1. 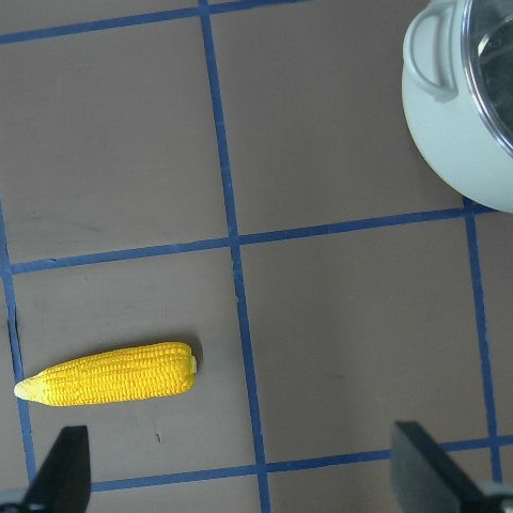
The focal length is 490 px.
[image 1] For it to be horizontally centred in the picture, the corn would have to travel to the right.
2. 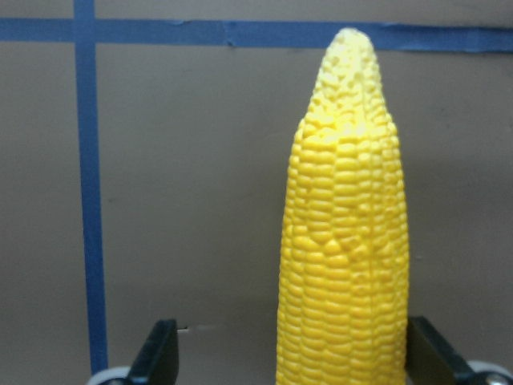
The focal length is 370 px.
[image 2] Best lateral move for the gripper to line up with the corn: right.
